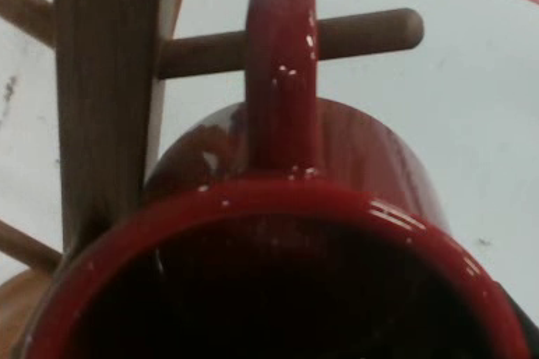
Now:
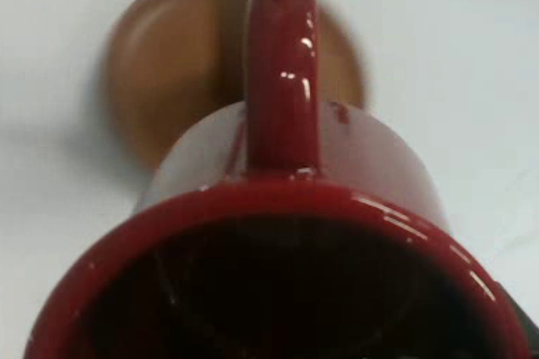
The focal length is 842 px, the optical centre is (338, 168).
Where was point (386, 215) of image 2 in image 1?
moved
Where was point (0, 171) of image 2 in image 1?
out of view
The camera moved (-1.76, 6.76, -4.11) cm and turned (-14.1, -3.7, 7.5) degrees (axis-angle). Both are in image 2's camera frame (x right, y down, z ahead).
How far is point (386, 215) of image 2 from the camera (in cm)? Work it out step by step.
Match in image 1: it moved, so can't triangulate
Depth by eye ≈ 12.5 cm
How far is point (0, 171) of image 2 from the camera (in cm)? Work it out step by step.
Match in image 1: out of view, so can't triangulate
Depth by eye ≈ 44.8 cm
